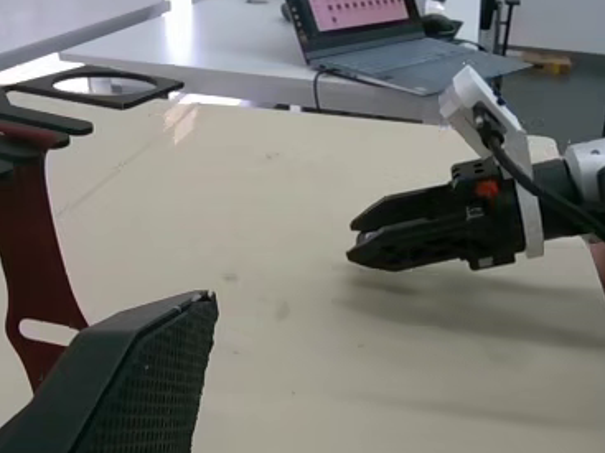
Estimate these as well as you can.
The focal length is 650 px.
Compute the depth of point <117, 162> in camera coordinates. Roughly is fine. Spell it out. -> Fifty-nine centimetres.
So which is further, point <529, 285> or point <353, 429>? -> Point <529, 285>.
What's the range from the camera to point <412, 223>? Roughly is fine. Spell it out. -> Thirty-nine centimetres.
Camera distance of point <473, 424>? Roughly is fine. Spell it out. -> Thirty centimetres.
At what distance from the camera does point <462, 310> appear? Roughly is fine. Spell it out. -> Thirty-nine centimetres.
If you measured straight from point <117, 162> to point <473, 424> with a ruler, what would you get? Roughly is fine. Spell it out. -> Forty-one centimetres.
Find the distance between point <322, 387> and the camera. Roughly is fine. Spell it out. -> Thirty-two centimetres.
